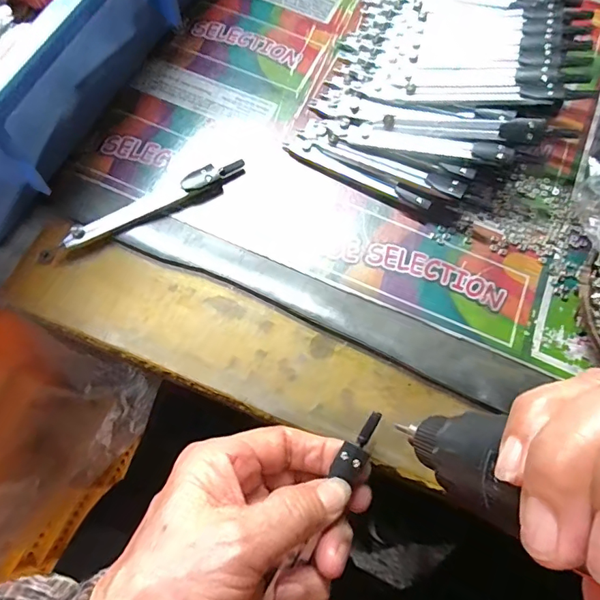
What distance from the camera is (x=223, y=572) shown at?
0.543 ft

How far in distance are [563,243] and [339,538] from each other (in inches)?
8.32

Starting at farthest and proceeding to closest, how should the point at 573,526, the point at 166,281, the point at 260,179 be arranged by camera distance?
the point at 260,179 > the point at 166,281 > the point at 573,526

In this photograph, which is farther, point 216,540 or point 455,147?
point 455,147

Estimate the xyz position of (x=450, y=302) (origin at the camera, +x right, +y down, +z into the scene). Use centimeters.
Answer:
(8.5, 0.1, 26.3)

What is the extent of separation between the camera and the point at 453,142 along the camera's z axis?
27.1 cm

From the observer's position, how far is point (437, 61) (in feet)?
0.961

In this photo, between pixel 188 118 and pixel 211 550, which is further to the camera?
pixel 188 118

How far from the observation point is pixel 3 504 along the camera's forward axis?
46.9 centimetres

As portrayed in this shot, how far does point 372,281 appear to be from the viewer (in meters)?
0.265

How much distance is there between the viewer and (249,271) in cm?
26.3

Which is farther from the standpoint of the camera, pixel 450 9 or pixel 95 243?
pixel 450 9

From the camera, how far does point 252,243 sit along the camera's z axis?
273mm

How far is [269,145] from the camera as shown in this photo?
0.979ft

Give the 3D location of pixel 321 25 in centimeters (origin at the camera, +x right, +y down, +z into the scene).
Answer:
(1.6, -19.9, 33.8)

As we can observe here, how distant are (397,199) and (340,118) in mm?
64

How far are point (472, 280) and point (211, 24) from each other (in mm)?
253

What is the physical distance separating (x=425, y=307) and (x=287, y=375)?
8.6cm

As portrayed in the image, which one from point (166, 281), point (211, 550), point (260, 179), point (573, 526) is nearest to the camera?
point (573, 526)

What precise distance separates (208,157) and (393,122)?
114 millimetres

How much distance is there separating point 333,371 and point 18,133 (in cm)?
19.9

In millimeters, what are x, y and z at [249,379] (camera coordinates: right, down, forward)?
(-26, 41, 243)

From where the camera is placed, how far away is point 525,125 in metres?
0.258
